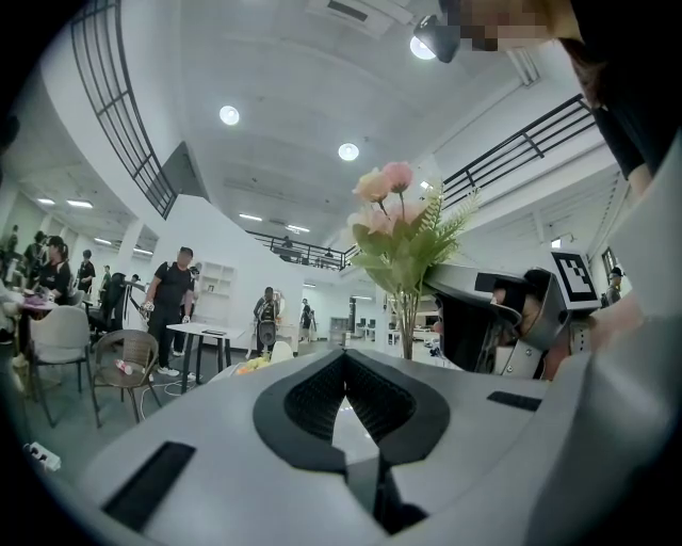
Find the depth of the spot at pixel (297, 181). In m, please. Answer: approx. 5.54 m
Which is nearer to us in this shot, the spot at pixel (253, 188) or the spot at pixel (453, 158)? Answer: the spot at pixel (453, 158)
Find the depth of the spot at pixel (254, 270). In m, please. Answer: approx. 3.51 m
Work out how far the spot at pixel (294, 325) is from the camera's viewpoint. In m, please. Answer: approx. 3.69 m
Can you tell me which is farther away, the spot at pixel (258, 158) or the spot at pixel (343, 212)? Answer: the spot at pixel (343, 212)
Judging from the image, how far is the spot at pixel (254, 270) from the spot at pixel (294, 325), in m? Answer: approx. 1.63 m
